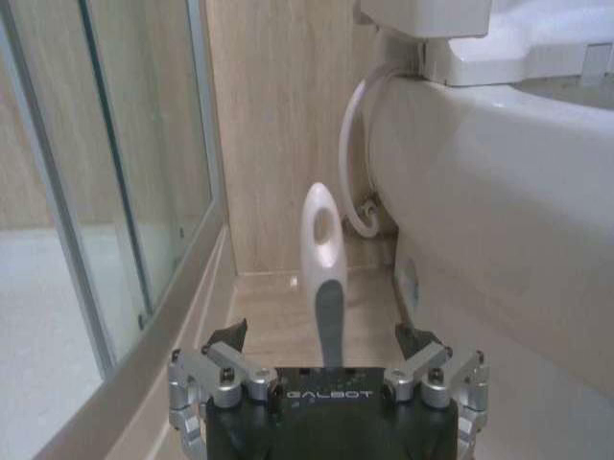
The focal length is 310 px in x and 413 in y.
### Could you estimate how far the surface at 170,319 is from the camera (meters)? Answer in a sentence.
Seen from the camera, the surface at 170,319 lies at a depth of 0.531 meters.

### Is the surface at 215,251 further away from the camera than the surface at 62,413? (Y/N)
Y.

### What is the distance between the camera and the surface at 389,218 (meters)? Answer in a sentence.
From the lens, the surface at 389,218 is about 0.805 meters away.

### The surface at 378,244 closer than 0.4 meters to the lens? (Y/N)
N.

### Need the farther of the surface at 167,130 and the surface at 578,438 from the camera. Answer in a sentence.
Checking the surface at 167,130 against the surface at 578,438, the farther from the camera turns out to be the surface at 167,130.

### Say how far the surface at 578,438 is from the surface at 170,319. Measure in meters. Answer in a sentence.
The direct distance between the surface at 578,438 and the surface at 170,319 works out to 0.567 meters.

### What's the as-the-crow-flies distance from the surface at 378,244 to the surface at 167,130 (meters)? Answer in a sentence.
The distance from the surface at 378,244 to the surface at 167,130 is 0.567 meters.

